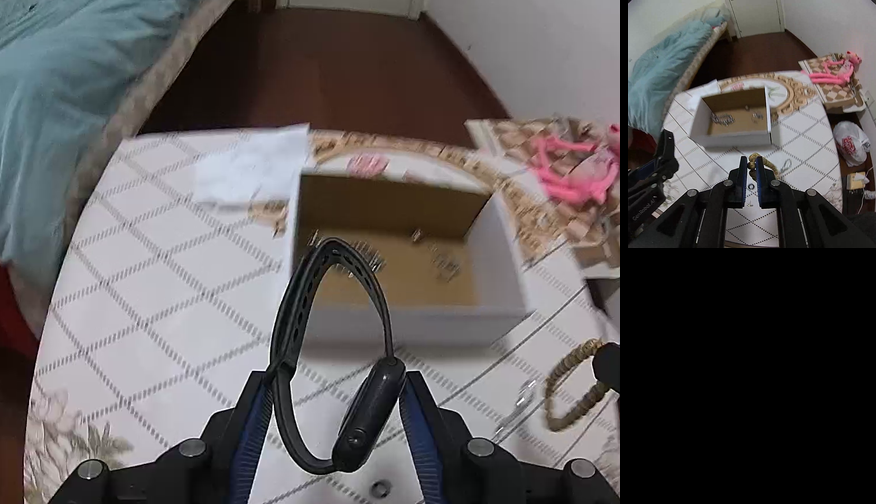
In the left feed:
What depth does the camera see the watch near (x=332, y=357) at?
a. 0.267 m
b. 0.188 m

a. 0.267 m

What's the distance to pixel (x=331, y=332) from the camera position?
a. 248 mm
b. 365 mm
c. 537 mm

a. 248 mm

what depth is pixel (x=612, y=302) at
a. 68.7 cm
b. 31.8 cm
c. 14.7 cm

a. 68.7 cm

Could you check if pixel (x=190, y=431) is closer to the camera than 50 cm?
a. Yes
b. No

a. Yes

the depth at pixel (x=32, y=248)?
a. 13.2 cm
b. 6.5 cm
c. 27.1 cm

c. 27.1 cm

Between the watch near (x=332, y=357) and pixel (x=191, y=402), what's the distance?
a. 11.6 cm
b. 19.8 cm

a. 11.6 cm

